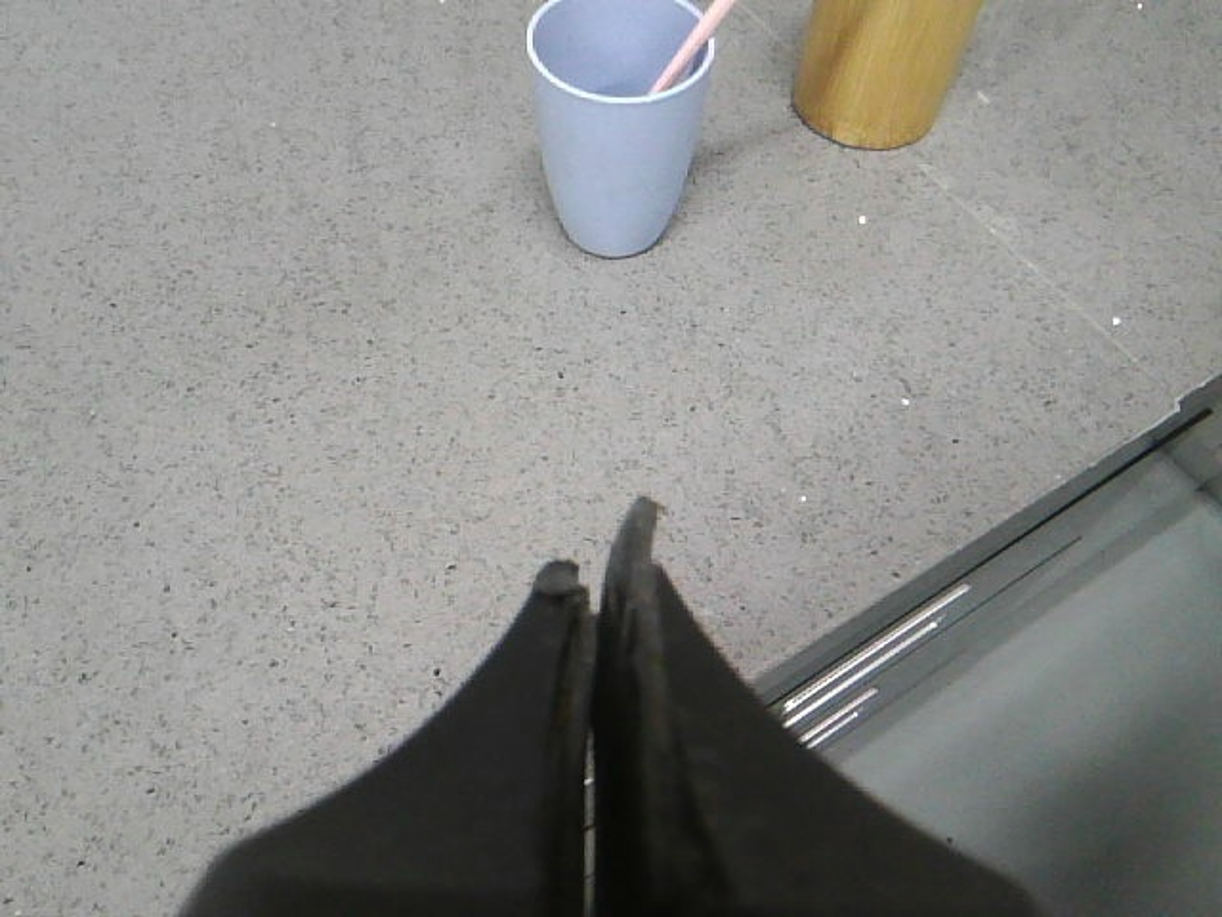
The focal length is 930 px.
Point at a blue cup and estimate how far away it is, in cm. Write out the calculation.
Pixel: (617, 142)
Endpoints: (539, 128), (697, 128)
Apparent size = 697 - 539 = 158 px
Actual size ≈ 6.8 cm
Depth = focal length × actual size / apparent size = 930 × 6.8 / 158 = 40.0 cm
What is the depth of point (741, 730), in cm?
8.0
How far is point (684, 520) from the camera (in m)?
0.386
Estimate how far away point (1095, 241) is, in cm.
47.5
